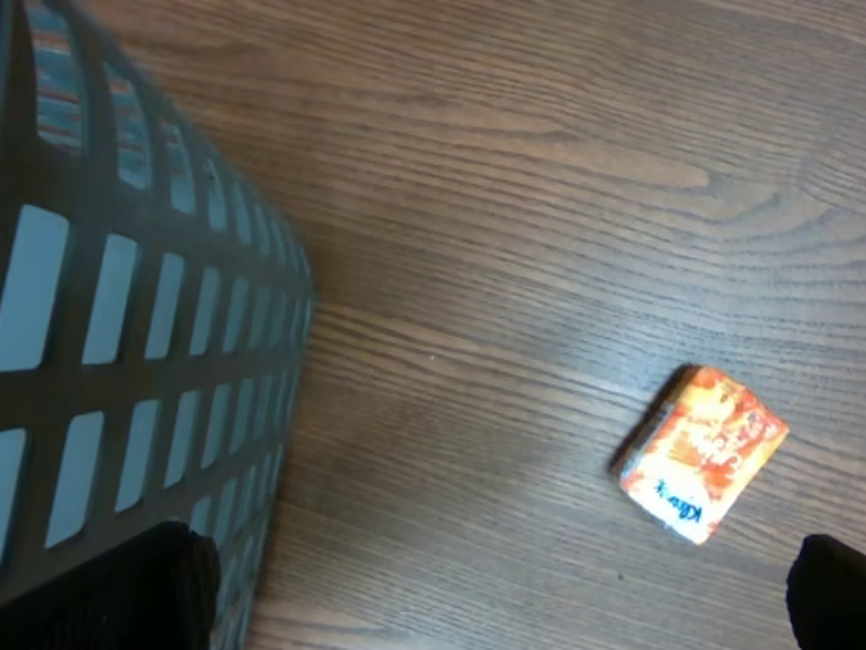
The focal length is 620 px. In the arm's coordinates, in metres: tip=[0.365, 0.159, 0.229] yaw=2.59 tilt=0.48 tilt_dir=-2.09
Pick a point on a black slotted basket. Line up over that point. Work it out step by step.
Black slotted basket: pixel (101, 285)
Spot straight below the gripper: (503, 418)
Error right in the picture ≈ -0.075 m
Error up in the picture ≈ 0.045 m
Picture right, in the arm's axes = (cos(yaw), sin(yaw)) = (cos(2.59), sin(2.59)) = (-0.852, 0.524)
Picture up, in the arm's axes = (-sin(yaw), cos(yaw)) = (-0.524, -0.852)
Move = error right * picture right + error up * picture up = -0.075 * (-0.852, 0.524) + 0.045 * (-0.524, -0.852) = (0.040, -0.078) m
Goal = tip + move = (0.365, 0.159) + (0.040, -0.078) = (0.405, 0.081) m
Distance to move = sqrt(0.040^2 + (-0.078)^2) = 0.088 m
Already lined up (within 0.02 m)? 0.088 >= 0.02, so no
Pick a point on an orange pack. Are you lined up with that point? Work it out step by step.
Orange pack: pixel (711, 434)
Spot straight below the gripper: (503, 418)
Error right in the picture ≈ 0.102 m
Error up in the picture ≈ -0.004 m
Picture right, in the arm's axes = (cos(yaw), sin(yaw)) = (cos(2.59), sin(2.59)) = (-0.852, 0.524)
Picture up, in the arm's axes = (-sin(yaw), cos(yaw)) = (-0.524, -0.852)
Move = error right * picture right + error up * picture up = 0.102 * (-0.852, 0.524) + (-0.004) * (-0.524, -0.852) = (-0.085, 0.057) m
Goal = tip + move = (0.365, 0.159) + (-0.085, 0.057) = (0.280, 0.216) m
Distance to move = sqrt((-0.085)^2 + 0.057^2) = 0.102 m
Lined up (within 0.02 m)? 0.102 >= 0.02, so no
